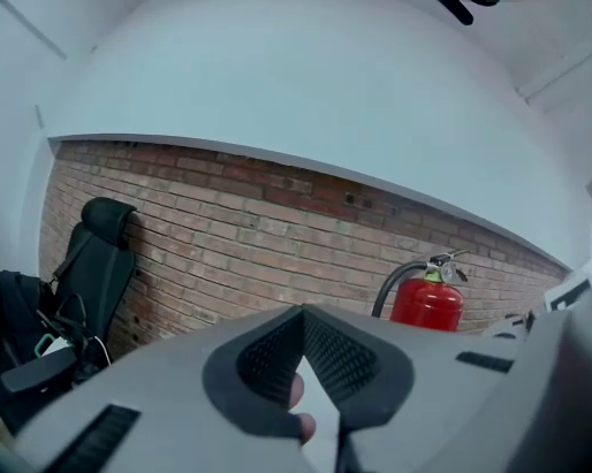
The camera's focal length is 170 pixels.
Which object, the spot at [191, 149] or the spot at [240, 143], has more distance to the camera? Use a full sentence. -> In terms of distance to the camera, between the spot at [191, 149] and the spot at [240, 143] the larger belongs to the spot at [191, 149].
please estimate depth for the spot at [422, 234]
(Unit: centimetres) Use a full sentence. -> Seen from the camera, the spot at [422, 234] lies at a depth of 65.4 centimeters.
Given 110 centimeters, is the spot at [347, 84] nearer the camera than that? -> Yes
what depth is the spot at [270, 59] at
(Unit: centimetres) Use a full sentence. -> The distance between the lens and the spot at [270, 59] is 48.1 centimeters.
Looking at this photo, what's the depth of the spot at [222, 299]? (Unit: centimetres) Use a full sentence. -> The range from the camera to the spot at [222, 299] is 64.2 centimeters.
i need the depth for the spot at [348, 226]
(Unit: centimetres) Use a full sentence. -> The spot at [348, 226] lies at roughly 64.9 centimeters from the camera.
